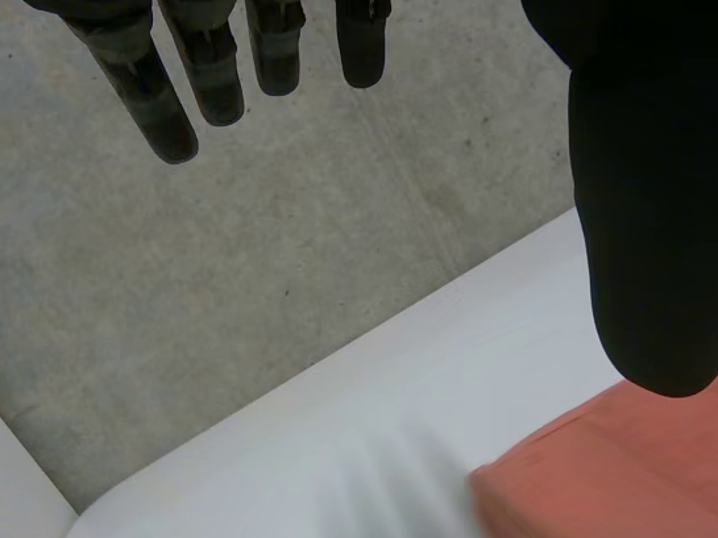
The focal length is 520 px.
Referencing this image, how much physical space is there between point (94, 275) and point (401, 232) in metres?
0.38

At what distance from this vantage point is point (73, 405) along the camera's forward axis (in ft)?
2.08

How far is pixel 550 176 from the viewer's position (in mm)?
723

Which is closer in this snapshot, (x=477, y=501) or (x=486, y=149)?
(x=477, y=501)

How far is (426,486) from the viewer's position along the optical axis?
12.08 inches

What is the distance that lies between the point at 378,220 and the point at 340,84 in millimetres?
177

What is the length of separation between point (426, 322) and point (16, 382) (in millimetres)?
488

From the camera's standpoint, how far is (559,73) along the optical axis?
71.2 cm

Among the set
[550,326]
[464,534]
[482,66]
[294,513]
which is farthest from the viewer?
[482,66]

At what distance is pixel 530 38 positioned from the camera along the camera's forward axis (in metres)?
0.70

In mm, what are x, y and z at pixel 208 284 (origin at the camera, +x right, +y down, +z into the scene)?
(-186, 20, 651)

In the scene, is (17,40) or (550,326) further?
(17,40)

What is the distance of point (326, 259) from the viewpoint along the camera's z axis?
0.68 meters

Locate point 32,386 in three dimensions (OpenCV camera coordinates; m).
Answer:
(-0.389, 0.140, 0.623)

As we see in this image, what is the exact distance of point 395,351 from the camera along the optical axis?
1.832 feet

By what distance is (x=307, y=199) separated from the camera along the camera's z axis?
664mm

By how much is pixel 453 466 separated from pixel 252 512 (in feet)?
0.57

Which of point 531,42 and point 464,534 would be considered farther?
point 531,42

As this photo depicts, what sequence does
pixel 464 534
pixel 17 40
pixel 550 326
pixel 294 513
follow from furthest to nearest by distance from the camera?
pixel 17 40, pixel 550 326, pixel 294 513, pixel 464 534

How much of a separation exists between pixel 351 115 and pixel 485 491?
0.51 meters

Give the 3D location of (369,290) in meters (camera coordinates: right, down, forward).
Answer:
(0.014, 0.028, 0.689)

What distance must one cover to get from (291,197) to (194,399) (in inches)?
11.19

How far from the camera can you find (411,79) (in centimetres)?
67.5
